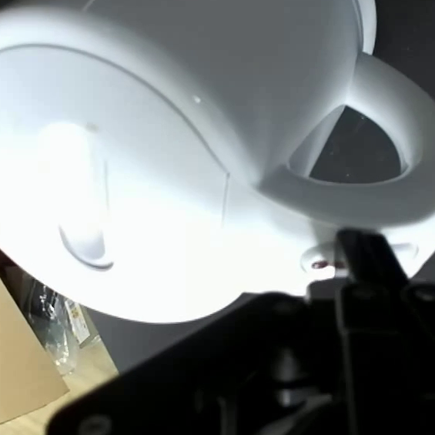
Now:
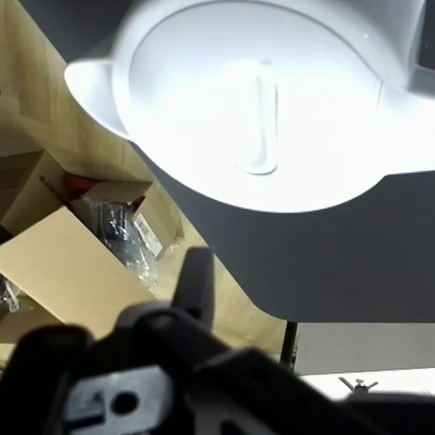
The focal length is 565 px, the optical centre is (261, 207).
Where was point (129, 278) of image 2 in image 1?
[44, 361]
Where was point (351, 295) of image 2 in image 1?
hidden
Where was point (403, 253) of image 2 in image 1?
hidden
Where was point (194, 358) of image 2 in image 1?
on the gripper
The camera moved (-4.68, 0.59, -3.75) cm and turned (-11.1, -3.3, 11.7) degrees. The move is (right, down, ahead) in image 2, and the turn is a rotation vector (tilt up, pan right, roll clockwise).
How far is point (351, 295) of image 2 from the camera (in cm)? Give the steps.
Same point in image 1: hidden, so can't triangulate
Estimated depth ~ 67.1 cm
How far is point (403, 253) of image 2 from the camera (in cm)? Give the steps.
Same point in image 1: hidden, so can't triangulate
Estimated depth ~ 58.4 cm
